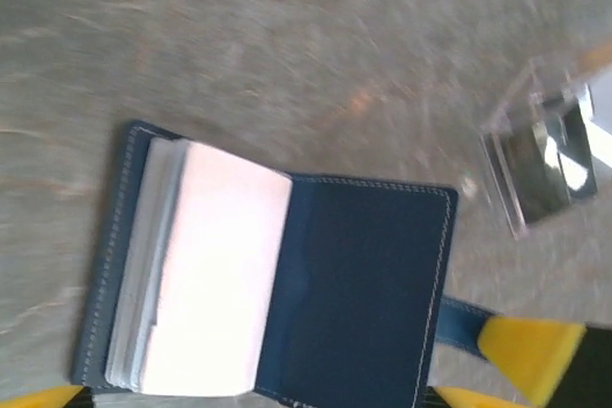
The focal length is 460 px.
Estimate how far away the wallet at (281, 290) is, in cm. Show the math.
Physical size ~ 15.9 cm
Edge pixels: (96, 252), (479, 332)
Size in the image = sqrt((479 - 96)**2 + (332 - 252)**2) = 391 px
Depth = focal length * physical size / size in the image = 460 * 15.9 / 391 = 18.7 cm
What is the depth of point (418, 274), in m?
0.174
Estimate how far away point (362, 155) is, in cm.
25.3
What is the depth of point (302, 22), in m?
0.219
